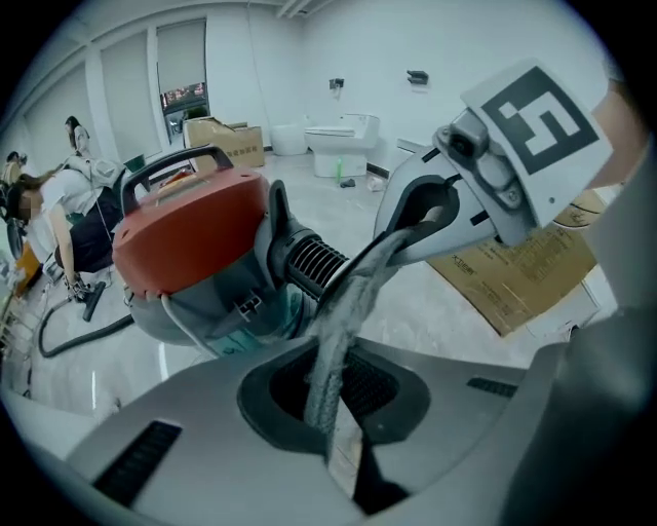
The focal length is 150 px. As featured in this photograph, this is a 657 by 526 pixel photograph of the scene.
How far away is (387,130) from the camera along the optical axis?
127.6cm

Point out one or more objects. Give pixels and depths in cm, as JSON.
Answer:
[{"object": "vacuum cleaner", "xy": [190, 232], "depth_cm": 9.4}]

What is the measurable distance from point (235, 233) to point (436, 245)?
0.169 meters

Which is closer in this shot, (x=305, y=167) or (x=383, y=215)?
(x=383, y=215)

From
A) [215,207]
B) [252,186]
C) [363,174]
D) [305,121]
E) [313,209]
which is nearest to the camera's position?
[215,207]

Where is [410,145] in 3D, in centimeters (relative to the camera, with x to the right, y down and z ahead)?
(35.5, -49.4, 52.6)

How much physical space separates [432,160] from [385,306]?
0.511 metres

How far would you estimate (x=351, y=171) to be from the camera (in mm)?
1468

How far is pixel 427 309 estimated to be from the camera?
0.523 m

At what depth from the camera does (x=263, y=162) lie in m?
1.609

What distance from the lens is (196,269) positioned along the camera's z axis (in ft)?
0.351

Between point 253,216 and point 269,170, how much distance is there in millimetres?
1792

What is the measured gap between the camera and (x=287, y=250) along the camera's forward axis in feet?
0.428

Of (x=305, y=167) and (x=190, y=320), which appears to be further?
(x=305, y=167)

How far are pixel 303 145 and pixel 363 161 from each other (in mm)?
1206

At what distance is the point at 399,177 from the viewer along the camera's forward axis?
0.120 m

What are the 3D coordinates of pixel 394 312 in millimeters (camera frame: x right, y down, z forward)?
(240, 185, 511)

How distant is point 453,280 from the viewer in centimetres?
60.2
